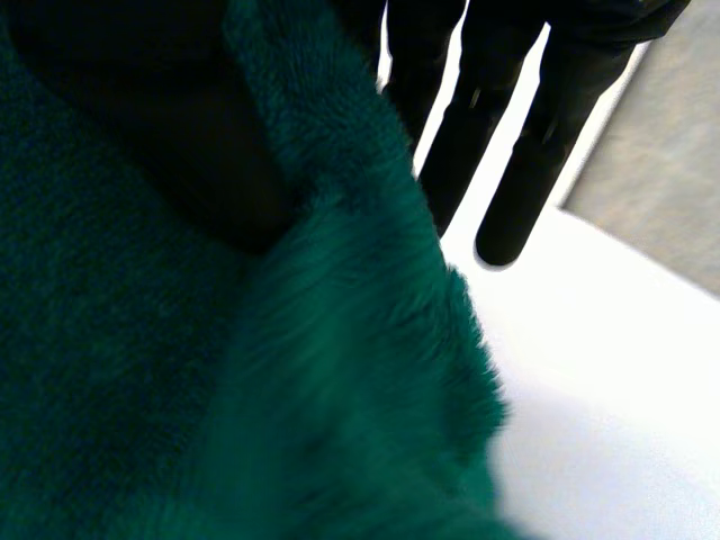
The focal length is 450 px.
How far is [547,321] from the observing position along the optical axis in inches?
10.75

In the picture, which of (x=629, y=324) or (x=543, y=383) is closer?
(x=543, y=383)

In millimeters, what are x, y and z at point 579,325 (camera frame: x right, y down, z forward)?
(143, 38, 282)

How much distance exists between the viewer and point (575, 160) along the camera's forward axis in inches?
29.00

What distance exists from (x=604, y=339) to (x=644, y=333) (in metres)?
0.058

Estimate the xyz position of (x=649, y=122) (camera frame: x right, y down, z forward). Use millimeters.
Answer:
(439, -216, 657)

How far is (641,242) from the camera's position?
2.078 feet

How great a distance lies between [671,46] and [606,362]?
642mm

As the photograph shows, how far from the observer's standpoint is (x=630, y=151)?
0.679 metres

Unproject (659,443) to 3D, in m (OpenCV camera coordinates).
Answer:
(0.131, 0.076, 0.189)

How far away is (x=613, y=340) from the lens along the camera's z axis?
0.278 meters

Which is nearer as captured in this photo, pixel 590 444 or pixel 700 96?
pixel 590 444

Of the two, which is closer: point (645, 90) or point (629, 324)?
point (629, 324)

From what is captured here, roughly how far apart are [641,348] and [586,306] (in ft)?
0.155

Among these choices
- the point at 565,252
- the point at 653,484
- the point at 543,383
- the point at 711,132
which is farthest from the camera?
the point at 711,132

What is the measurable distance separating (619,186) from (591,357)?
0.551 metres

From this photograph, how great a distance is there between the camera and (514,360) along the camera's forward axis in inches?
8.59

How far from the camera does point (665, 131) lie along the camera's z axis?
63.0 centimetres

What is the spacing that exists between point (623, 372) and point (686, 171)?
1.629 feet

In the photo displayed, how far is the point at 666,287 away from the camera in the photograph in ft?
1.558

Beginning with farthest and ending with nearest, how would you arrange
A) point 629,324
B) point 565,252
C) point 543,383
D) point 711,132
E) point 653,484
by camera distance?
point 711,132, point 565,252, point 629,324, point 543,383, point 653,484

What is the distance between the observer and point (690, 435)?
202 mm

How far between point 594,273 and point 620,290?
0.028 metres
